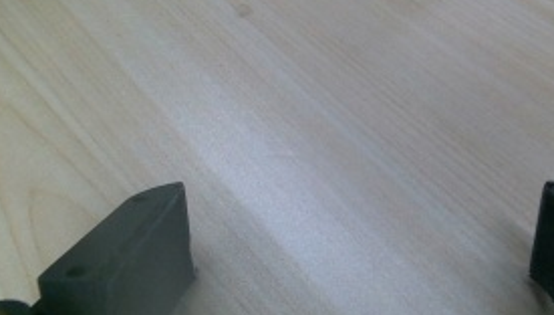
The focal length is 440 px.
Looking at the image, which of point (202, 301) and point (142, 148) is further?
point (142, 148)

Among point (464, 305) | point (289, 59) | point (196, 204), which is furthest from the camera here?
point (289, 59)

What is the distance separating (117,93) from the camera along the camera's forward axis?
13.8 centimetres

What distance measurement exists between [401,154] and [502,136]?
0.029 meters

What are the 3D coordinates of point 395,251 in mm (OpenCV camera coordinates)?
(29, 23, 102)

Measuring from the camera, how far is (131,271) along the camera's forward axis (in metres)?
0.069

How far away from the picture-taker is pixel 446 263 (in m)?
0.099

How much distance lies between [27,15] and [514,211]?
0.166m

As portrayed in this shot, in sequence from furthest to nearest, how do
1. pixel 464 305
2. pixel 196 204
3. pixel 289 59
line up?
1. pixel 289 59
2. pixel 196 204
3. pixel 464 305

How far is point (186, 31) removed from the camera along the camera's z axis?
5.85 inches

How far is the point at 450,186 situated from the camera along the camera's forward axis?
10.9 cm

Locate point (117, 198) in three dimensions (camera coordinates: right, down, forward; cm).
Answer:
(-4.1, 1.1, 11.9)

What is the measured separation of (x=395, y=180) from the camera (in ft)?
0.368

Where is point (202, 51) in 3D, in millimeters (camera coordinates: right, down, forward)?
(-23, -33, 143)

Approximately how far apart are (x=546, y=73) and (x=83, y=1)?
0.154 m

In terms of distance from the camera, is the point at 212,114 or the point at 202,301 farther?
the point at 212,114

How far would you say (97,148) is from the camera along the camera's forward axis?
12.8 centimetres

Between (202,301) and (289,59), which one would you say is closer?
(202,301)

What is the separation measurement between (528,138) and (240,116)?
0.081m

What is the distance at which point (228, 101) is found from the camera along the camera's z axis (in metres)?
0.132

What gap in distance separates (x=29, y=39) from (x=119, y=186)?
2.70 inches

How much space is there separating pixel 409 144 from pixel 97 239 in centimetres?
8.1

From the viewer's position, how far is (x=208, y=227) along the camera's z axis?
0.111m
